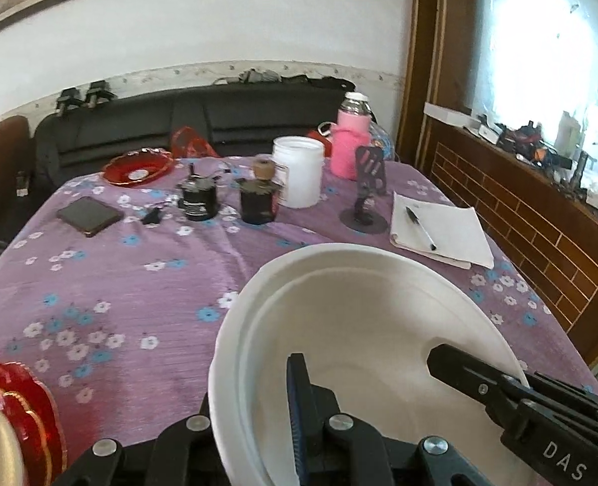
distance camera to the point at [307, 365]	14.3cm
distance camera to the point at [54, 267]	34.5cm
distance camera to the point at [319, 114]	152.8cm
